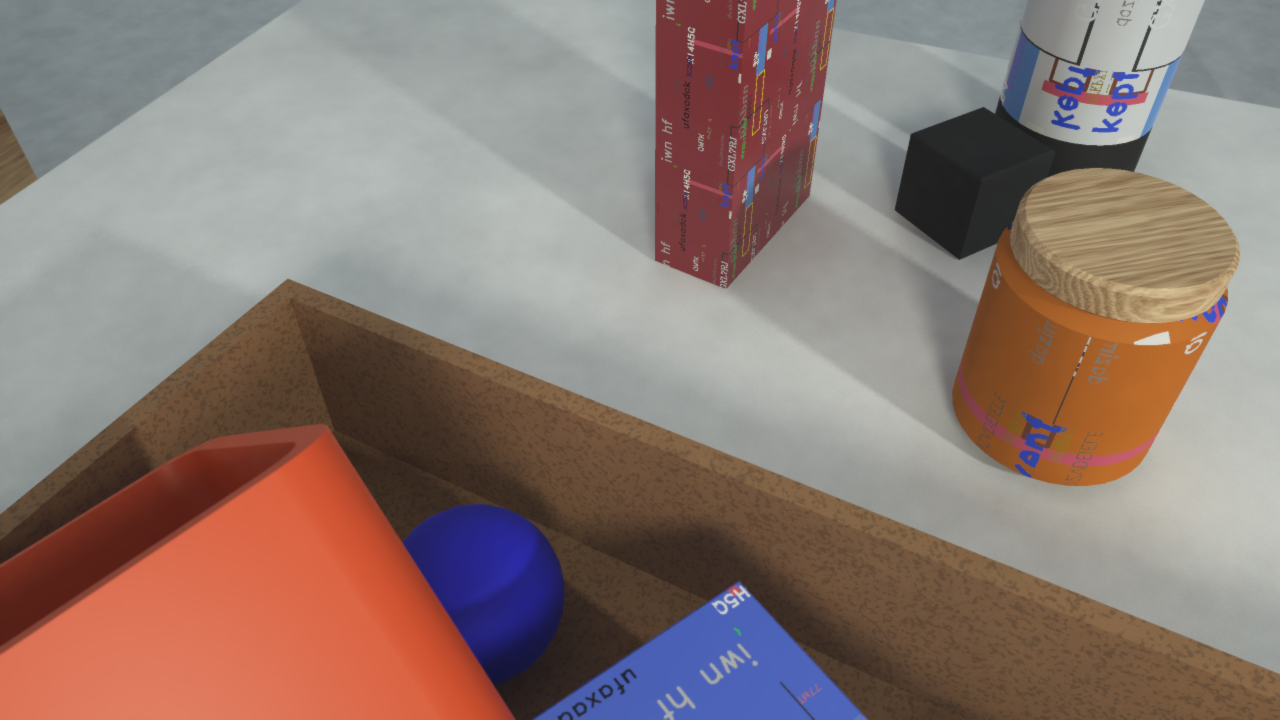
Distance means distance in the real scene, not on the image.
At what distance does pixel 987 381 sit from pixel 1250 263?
20.5 cm

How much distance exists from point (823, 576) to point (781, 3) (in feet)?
0.75

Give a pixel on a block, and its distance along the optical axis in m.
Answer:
(969, 179), 0.458 m

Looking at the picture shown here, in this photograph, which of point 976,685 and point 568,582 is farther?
point 568,582

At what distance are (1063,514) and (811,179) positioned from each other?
21.9 cm

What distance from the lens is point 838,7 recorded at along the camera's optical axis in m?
2.30

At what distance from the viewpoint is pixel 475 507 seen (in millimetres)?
314

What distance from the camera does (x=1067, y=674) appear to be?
27.8cm

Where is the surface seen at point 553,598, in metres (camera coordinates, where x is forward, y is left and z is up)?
(0.307, 0.027, -0.074)

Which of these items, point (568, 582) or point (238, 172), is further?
point (238, 172)

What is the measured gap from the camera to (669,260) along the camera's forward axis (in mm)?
480

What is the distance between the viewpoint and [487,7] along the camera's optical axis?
2.247ft

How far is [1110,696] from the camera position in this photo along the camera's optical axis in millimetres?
275

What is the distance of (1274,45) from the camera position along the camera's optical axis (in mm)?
2153

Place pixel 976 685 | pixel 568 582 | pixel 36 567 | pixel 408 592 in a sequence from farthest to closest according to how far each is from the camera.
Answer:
1. pixel 568 582
2. pixel 976 685
3. pixel 36 567
4. pixel 408 592

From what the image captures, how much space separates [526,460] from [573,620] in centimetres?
5.8

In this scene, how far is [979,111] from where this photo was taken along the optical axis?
1.619 ft

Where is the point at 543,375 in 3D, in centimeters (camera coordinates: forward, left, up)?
(43.2, 4.2, -0.7)
